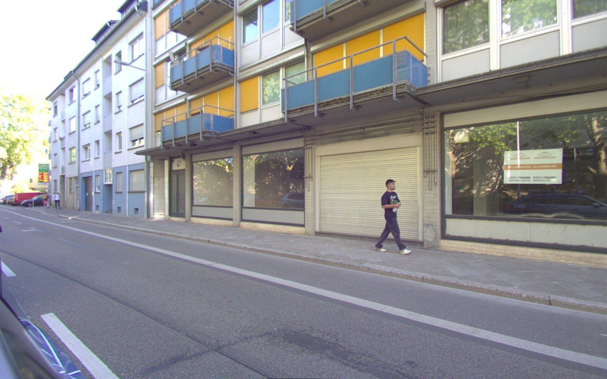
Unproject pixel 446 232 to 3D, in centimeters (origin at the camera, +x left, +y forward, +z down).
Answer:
(-364, 775, 106)

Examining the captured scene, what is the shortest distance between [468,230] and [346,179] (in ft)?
11.9

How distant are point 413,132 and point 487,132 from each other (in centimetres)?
189

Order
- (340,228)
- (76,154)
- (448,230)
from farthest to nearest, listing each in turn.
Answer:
(76,154)
(340,228)
(448,230)

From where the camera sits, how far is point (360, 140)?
937 cm

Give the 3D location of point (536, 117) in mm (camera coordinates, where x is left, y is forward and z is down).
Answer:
(-4963, 6586, -1429)

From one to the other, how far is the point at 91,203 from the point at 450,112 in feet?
97.1

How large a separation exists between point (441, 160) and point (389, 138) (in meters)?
1.54

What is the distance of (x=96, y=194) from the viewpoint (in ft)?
83.4

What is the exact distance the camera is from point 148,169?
61.7 feet

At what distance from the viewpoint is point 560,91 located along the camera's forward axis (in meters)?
6.23

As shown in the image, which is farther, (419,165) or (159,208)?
(159,208)

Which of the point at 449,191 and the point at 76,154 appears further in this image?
the point at 76,154

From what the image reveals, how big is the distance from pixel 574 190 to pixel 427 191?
1421 cm

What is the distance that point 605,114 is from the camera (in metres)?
6.35

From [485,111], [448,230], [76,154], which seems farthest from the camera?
[76,154]

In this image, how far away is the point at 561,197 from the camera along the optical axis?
17015 mm

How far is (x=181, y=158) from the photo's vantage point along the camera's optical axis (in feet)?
52.7

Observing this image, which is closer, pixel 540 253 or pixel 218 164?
pixel 540 253

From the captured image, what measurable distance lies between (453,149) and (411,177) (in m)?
1.30

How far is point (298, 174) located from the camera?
21925mm

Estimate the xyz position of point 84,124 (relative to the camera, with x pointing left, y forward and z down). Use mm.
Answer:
(19341, 28469, -5595)

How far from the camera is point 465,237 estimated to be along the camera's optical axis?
7.43 metres
